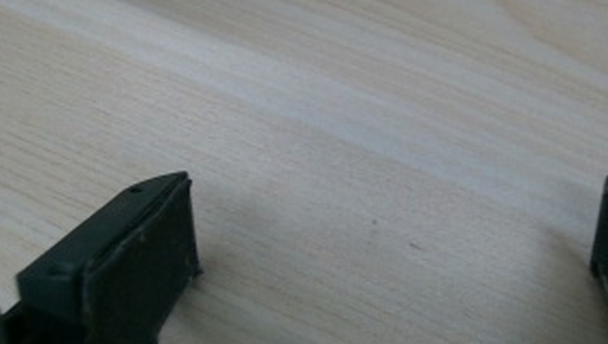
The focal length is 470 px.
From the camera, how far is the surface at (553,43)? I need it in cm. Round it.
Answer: 12 centimeters
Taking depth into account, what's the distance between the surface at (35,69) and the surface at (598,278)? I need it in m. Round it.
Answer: 0.15 meters
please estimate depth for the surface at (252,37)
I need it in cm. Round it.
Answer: 13 centimeters
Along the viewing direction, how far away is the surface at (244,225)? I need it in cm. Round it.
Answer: 11 centimeters
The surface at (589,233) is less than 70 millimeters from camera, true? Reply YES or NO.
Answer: NO
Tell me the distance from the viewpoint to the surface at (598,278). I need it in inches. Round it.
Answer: 4 inches
